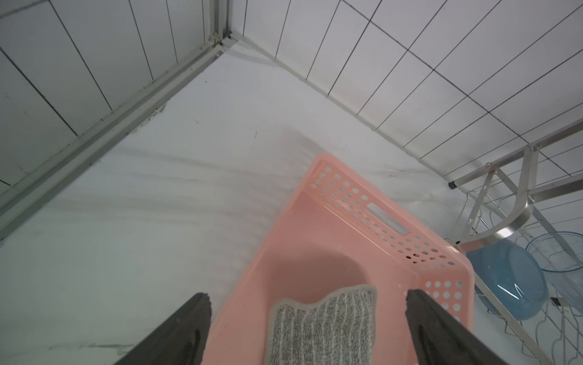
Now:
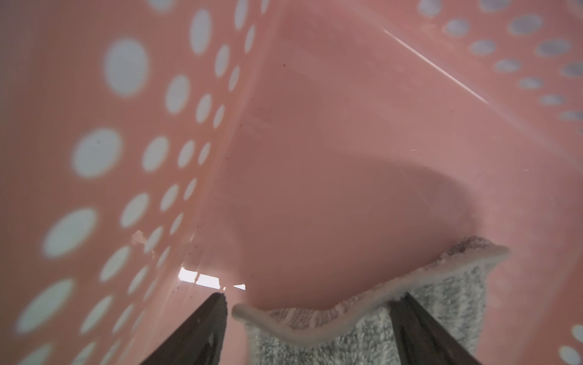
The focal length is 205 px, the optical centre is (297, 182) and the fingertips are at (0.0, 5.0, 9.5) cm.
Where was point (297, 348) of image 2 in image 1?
[297, 309]
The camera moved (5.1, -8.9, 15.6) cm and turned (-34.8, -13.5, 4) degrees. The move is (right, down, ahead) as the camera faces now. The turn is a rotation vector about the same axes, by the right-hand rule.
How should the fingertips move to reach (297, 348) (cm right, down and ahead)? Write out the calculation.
Same point in image 1: (297, 309)
Lens distortion: small
With the camera's turn undone = (297, 309) rotated by (34.8, 13.5, -4) degrees = (348, 170)
Shift in y = 170 - 348 = -178 px
Pixels from centre = 170 - 182 = -12 px
Depth = (focal length * move down - pixels from centre * move ahead) / shift = (205 * (-8.9) - (-12) * 15.6) / (-178) = (-1824.5 - (-187.2)) / (-178) = -1637.3 / (-178) = 9.2 cm
Right of the camera ~ 0.0 cm
Down from the camera ~ 7.0 cm
From the fingertips = (right, down, depth) - fingertips = (0.0, 7.0, 9.2) - (0.0, 5.0, 9.5) = (0.0, 2.0, -0.3) cm
Between the fingers? maybe
